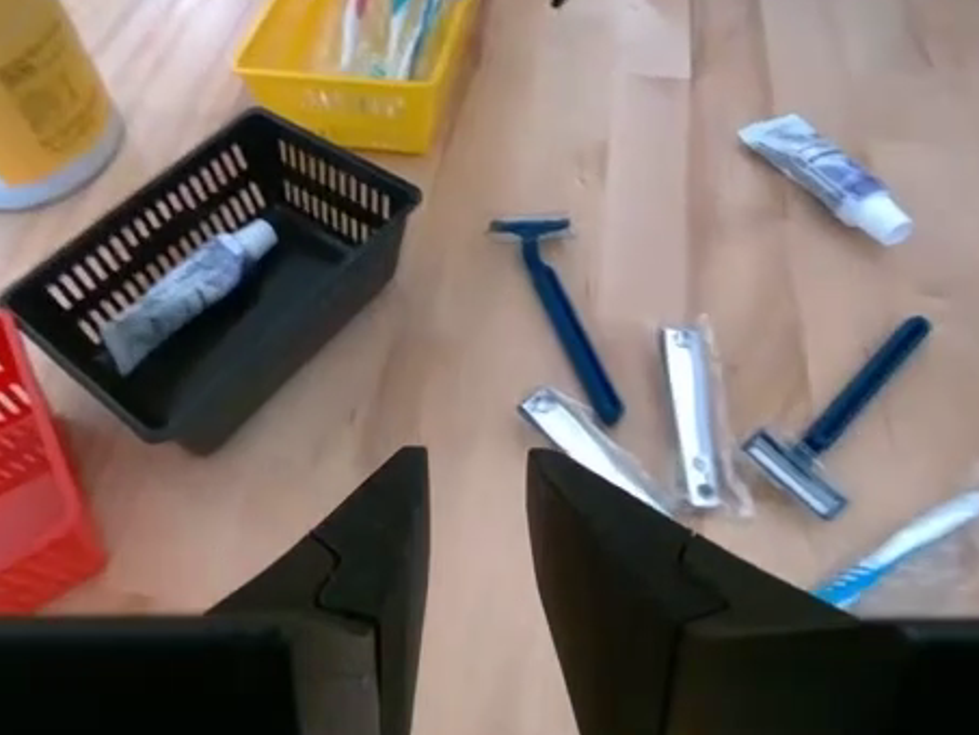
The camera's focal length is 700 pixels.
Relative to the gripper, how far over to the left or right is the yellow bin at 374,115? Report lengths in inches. For the yellow bin at 374,115: 1.3 inches left.
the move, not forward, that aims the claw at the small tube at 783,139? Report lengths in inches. Slide 7.2 inches right and 1.6 inches up.
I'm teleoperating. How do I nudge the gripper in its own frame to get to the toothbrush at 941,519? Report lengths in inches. Go 7.3 inches right, 3.4 inches down and 5.0 inches forward.
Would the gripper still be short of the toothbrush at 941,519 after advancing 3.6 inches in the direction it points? Yes.
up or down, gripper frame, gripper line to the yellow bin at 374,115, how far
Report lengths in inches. Around 2.1 inches up, I think.
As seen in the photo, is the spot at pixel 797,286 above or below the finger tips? In the photo, the spot at pixel 797,286 is above the finger tips.
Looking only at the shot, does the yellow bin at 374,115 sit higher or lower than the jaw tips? In the shot, the yellow bin at 374,115 appears higher than the jaw tips.
